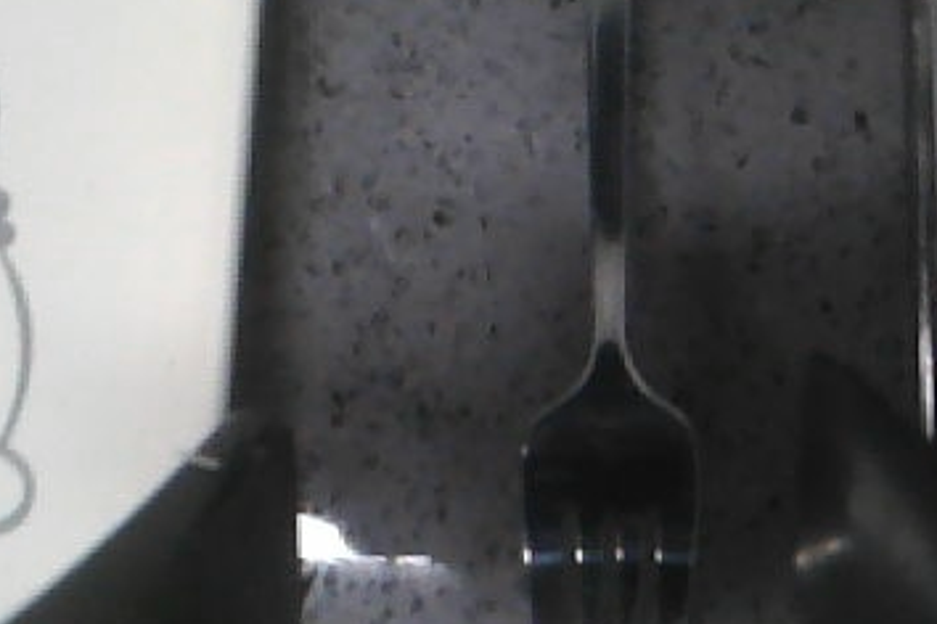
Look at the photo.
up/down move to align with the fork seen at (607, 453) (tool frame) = down 3.5 centimetres
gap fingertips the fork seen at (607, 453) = 6.9 centimetres
